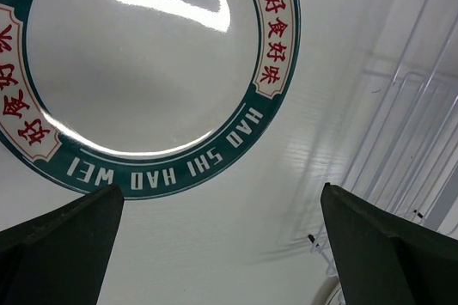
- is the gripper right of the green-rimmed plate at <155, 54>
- yes
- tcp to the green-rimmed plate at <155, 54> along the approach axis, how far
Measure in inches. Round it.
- 3 in
